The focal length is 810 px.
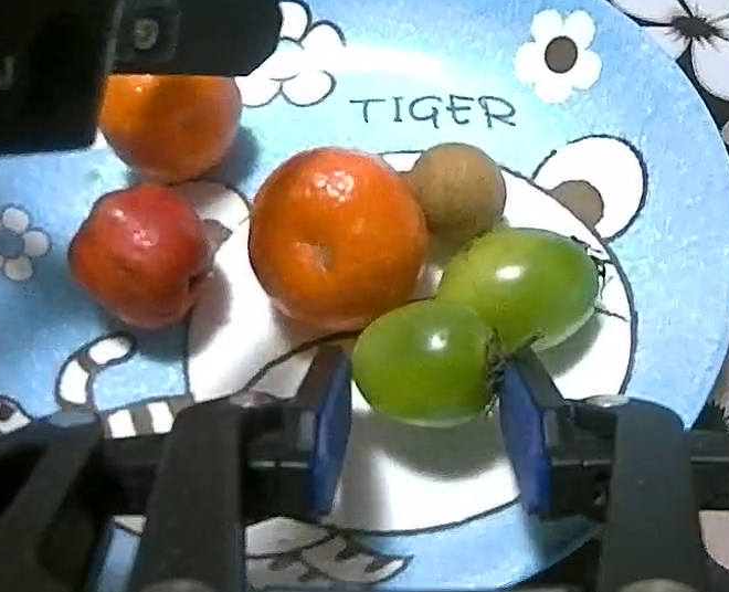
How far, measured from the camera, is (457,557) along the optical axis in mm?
149

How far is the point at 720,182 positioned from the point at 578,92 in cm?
5.7

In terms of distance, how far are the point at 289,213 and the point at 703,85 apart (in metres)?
0.14

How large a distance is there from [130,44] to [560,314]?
0.10 m

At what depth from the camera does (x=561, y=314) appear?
0.17m

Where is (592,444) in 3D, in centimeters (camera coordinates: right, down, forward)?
(2.8, 1.9, 9.8)

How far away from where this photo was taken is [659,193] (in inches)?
7.60

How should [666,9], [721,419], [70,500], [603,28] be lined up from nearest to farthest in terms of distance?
1. [70,500]
2. [721,419]
3. [603,28]
4. [666,9]

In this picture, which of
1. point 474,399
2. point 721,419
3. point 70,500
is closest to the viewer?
point 70,500

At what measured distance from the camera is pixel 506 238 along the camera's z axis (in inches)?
7.00

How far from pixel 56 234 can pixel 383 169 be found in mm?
99

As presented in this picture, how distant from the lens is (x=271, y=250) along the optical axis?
18.2 centimetres

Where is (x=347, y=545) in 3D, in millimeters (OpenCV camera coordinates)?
(-4, 52, 164)

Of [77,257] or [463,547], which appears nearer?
[463,547]

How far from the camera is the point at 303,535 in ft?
0.55

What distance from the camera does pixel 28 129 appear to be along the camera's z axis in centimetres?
8.9

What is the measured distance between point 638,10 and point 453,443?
171 mm

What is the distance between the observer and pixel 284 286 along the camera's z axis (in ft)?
0.59

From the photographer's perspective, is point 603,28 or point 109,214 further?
point 603,28

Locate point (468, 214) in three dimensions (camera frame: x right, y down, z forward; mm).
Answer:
(24, -19, 190)

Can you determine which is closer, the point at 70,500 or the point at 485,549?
the point at 70,500

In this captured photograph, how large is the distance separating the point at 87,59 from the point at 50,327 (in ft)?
0.42

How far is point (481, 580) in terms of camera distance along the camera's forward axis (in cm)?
13.7
